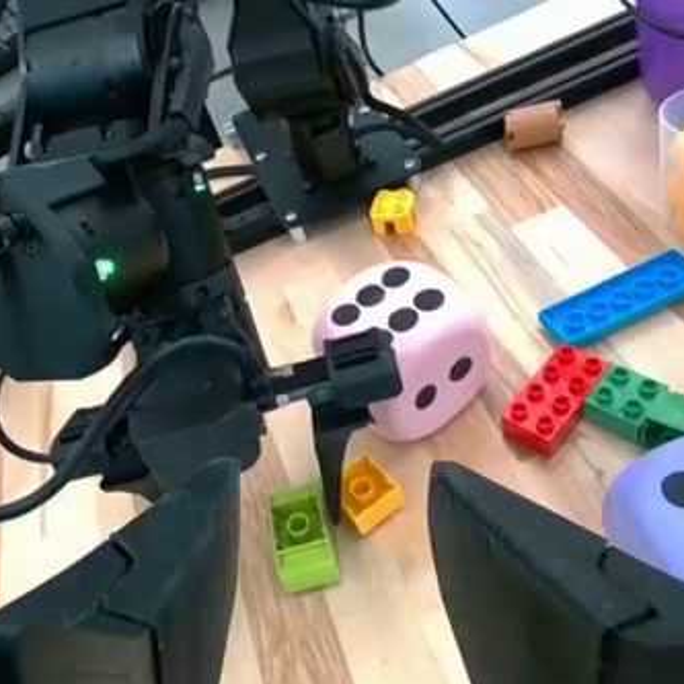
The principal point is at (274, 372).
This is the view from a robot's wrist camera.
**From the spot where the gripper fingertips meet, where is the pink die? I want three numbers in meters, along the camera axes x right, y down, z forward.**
(0.061, -0.061, 0.268)

